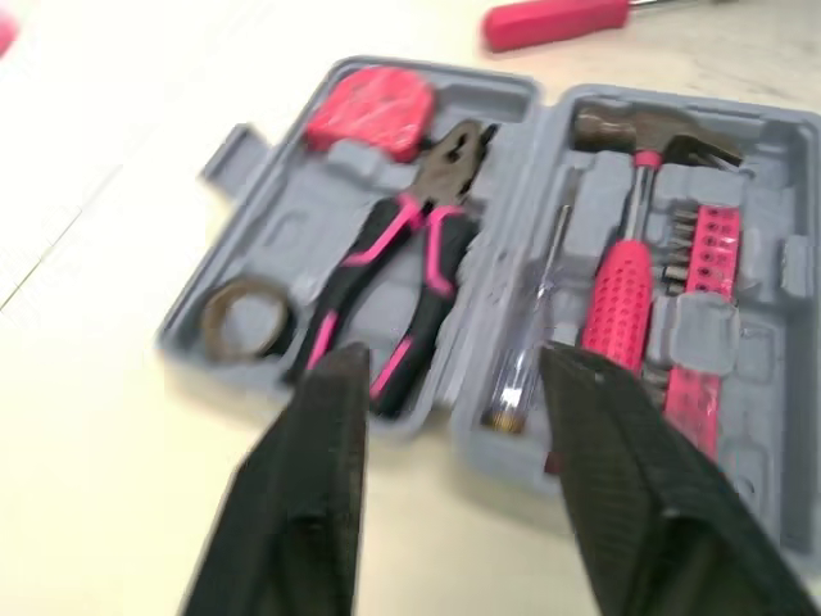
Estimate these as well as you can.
What distance is there between the pliers located at column 429, row 205 and the hammer located at column 657, row 137 (millimetres)? No need to be exact. approx. 109 mm
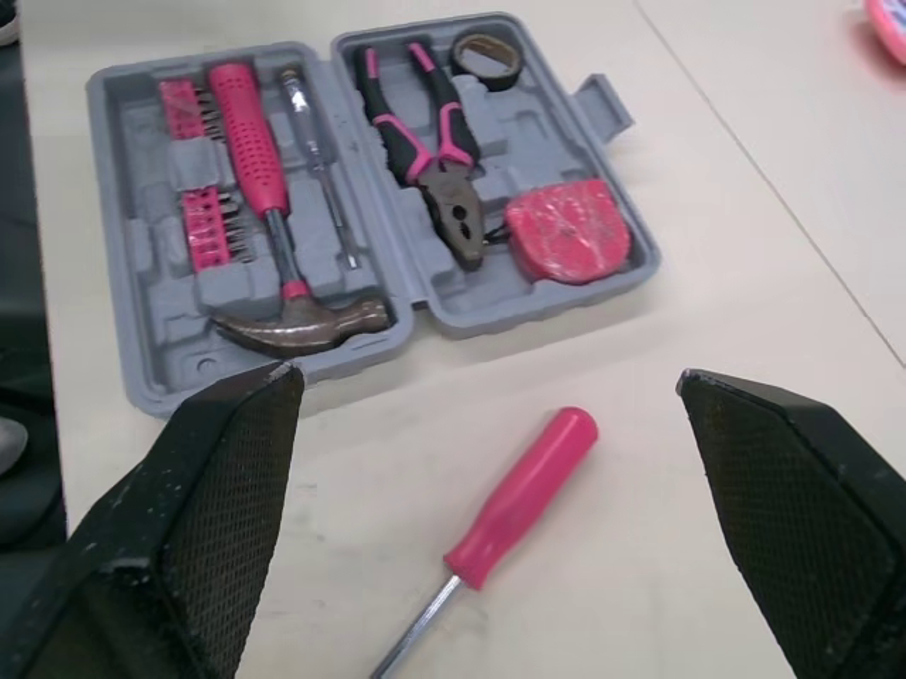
What distance is there between the dark tape roll located at column 486, row 45 and the screwdriver located at column 520, row 498 (millimetres)? No need to be exact. approx. 270 mm
